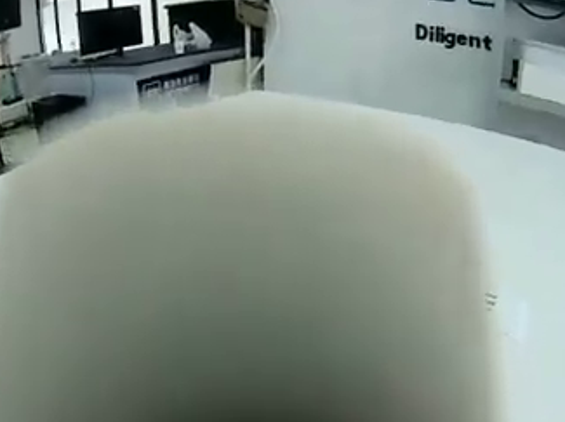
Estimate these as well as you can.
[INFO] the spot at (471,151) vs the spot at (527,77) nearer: The spot at (471,151)
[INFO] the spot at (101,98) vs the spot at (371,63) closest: The spot at (101,98)
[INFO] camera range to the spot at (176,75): 202 cm
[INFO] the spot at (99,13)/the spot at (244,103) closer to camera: The spot at (244,103)
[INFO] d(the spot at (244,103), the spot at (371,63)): 173 cm
